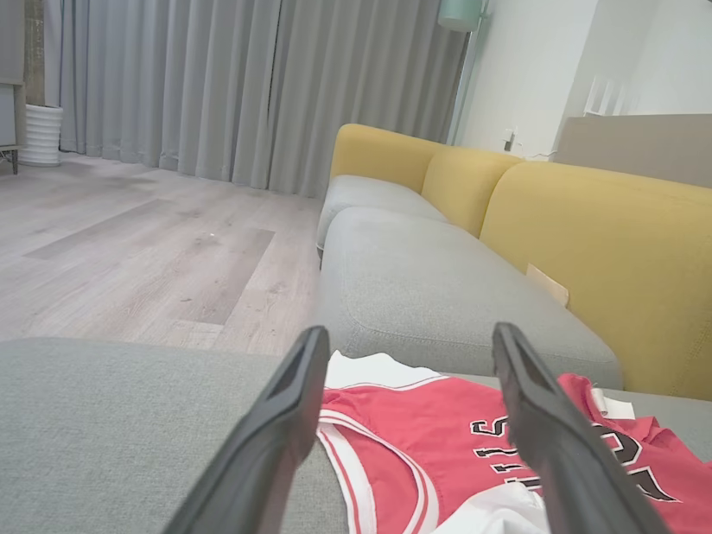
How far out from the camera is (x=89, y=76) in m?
3.415

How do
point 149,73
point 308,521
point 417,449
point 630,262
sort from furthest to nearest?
point 149,73 > point 630,262 > point 417,449 > point 308,521

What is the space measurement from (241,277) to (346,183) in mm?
981

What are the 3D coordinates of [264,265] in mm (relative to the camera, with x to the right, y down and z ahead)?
(-383, -2, 1868)

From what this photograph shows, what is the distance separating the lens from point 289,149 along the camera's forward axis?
365.0cm

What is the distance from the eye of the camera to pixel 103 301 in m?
1.308

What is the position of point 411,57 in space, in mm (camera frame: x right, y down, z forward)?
(457, -1686, 3493)

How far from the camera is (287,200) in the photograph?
345.3cm

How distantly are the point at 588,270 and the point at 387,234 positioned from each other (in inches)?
21.27

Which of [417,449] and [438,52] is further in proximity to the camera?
[438,52]

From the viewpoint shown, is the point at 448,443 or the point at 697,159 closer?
the point at 448,443

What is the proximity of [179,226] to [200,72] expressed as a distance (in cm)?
183.6

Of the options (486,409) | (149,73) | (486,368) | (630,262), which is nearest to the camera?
(486,409)

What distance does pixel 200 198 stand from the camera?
2894mm

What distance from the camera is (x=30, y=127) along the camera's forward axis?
276.0 cm

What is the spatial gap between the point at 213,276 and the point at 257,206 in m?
1.412

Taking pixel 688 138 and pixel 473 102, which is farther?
pixel 473 102

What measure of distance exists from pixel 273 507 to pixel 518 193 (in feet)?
4.970

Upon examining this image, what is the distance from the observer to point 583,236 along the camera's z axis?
1.003m

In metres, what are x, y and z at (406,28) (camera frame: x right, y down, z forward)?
(0.406, -1.883, 3.432)

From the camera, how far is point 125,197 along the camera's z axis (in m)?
2.545

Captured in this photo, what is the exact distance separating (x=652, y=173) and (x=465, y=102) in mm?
2321

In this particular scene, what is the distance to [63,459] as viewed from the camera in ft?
0.948
